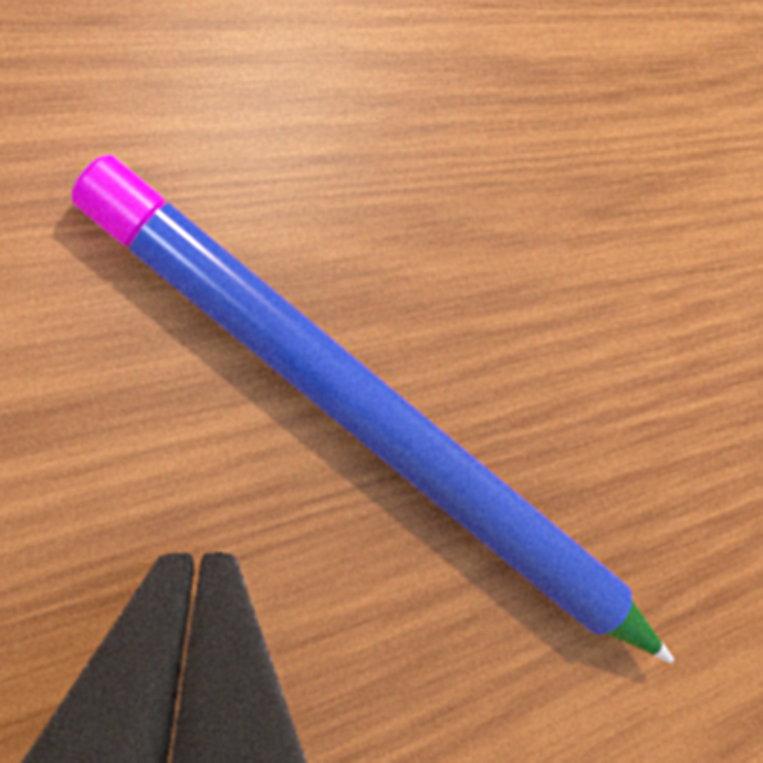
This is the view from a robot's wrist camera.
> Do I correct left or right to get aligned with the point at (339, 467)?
right
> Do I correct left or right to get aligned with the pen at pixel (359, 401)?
right
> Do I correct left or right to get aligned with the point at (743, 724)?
right
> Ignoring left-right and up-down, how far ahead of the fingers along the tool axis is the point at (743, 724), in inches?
0.6
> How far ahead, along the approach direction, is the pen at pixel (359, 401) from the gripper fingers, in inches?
0.7
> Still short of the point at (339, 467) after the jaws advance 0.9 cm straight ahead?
Yep.
